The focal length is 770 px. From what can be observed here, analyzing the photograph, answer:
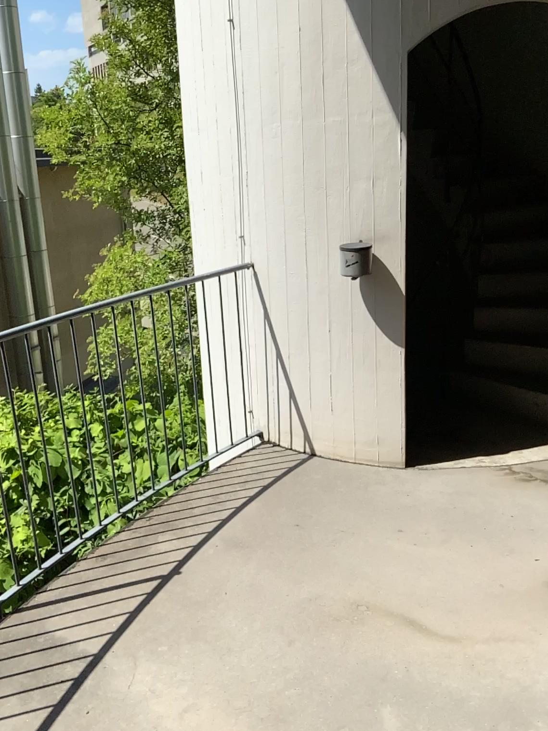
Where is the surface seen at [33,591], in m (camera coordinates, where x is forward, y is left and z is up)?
(2.90, 0.91, -0.85)

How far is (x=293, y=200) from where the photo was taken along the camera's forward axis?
3.86 metres

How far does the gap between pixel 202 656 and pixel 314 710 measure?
444 mm

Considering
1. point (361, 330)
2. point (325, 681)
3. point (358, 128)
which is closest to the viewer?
point (325, 681)

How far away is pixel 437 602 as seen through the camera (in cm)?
281

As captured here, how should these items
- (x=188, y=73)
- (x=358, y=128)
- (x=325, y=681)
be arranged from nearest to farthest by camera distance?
(x=325, y=681), (x=358, y=128), (x=188, y=73)

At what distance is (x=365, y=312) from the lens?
3.81 meters

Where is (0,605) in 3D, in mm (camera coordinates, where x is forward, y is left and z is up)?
(2812, 1007, -884)

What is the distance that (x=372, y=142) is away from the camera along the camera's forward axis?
141 inches

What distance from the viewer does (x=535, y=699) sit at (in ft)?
7.59

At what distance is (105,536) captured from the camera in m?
3.31

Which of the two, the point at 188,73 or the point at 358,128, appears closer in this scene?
the point at 358,128

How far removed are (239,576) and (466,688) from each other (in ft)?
3.22

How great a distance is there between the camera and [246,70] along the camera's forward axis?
386cm

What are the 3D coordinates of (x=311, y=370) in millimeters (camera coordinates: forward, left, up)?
(4038, -194, -26)

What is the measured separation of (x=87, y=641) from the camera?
2.63 metres

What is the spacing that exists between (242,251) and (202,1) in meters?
1.31

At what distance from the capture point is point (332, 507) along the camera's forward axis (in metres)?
3.57

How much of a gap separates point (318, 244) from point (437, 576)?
5.60 feet

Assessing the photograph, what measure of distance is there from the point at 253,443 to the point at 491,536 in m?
1.53

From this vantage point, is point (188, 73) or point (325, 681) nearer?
point (325, 681)

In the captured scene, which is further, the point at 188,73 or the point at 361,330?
the point at 188,73

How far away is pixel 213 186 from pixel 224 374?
3.47ft
